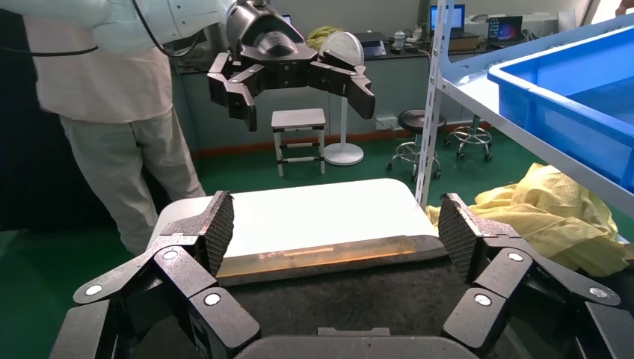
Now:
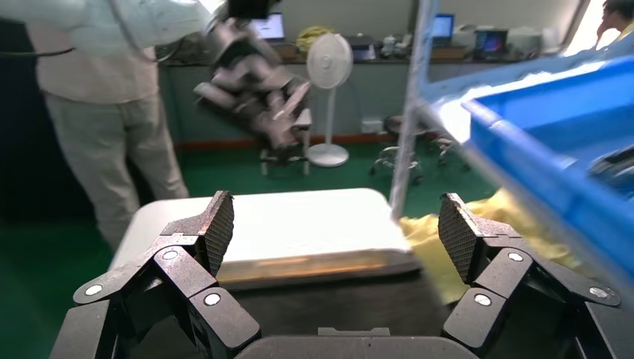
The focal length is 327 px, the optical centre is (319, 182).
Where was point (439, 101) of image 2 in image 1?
[462, 81]
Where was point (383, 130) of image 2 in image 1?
[398, 126]
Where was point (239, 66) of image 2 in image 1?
[264, 43]
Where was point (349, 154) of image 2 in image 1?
[364, 152]
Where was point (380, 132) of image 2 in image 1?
[396, 128]
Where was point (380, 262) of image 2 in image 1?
[411, 249]
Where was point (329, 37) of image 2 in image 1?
[338, 35]
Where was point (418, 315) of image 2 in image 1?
[455, 300]
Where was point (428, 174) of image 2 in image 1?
[446, 168]
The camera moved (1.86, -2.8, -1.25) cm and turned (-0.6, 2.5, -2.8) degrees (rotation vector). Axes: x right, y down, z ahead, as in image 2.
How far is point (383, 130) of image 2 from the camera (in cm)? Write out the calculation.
Match in image 1: (398, 126)
Lens distortion: small
With the camera's turn undone = (398, 126) rotated by (0.6, -2.5, 2.8) degrees = (386, 127)
Disparity in x = 386 - 383 = 3 px, too small to triangulate
Depth ≈ 275.7 cm
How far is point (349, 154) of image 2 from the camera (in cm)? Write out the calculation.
Match in image 1: (364, 152)
Lens distortion: small
With the camera's turn undone = (364, 152) rotated by (0.6, -2.5, 2.8) degrees = (351, 151)
Disparity in y = 151 - 154 = -3 px, too small to triangulate
Depth ≈ 266.2 cm
